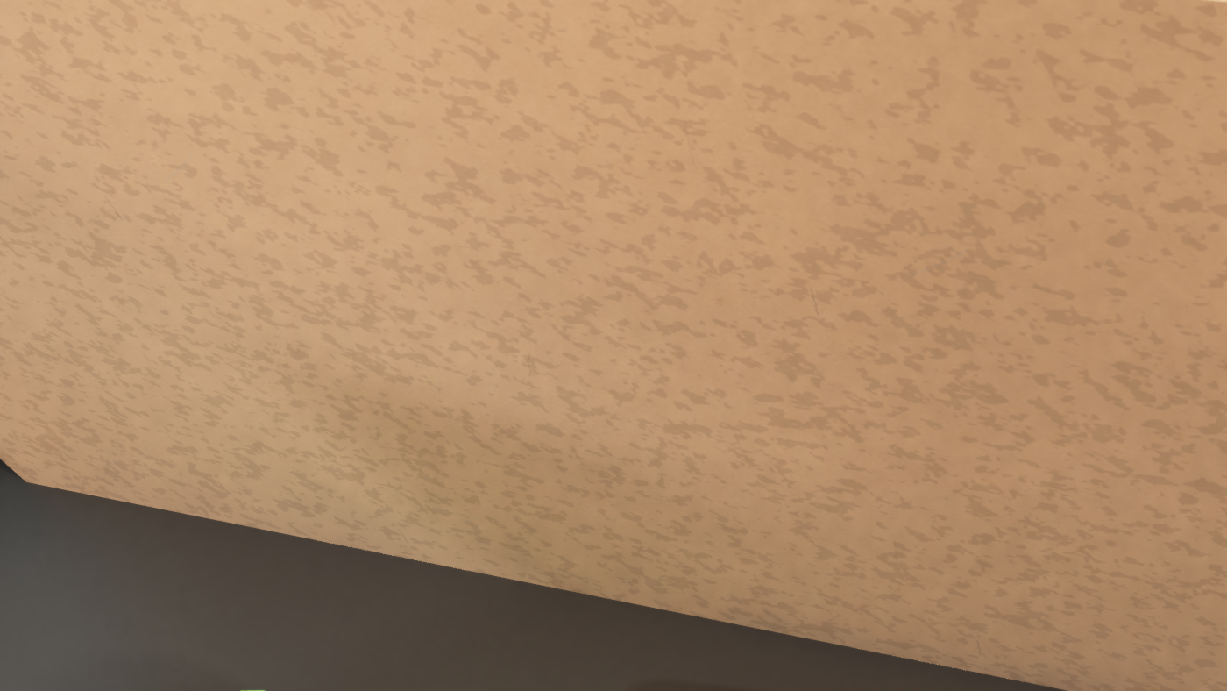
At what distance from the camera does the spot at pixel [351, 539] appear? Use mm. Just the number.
520

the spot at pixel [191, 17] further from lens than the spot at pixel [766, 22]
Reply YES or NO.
YES

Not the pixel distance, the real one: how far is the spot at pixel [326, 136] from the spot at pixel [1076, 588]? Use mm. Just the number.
154

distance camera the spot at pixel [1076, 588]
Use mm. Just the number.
410

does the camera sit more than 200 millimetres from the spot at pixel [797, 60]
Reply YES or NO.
YES

